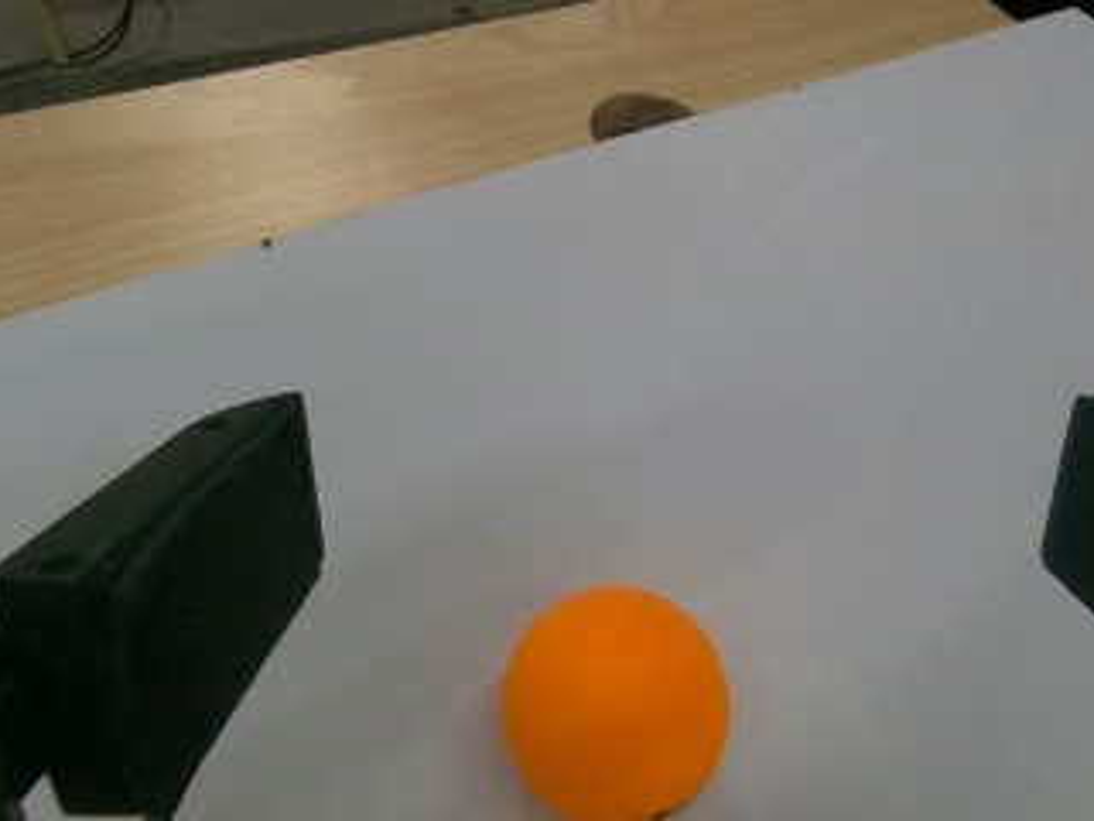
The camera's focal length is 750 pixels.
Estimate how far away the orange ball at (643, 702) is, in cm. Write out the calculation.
Physical size ≈ 3.8 cm
Edge pixels: (504, 702), (726, 702)
Apparent size = 726 − 504 = 222 px
Depth = focal length × physical size ÷ apparent size = 750 × 3.8 ÷ 222 = 12.8 cm
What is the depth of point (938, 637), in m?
0.172
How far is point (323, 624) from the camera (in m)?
0.149
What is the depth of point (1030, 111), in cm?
30.0
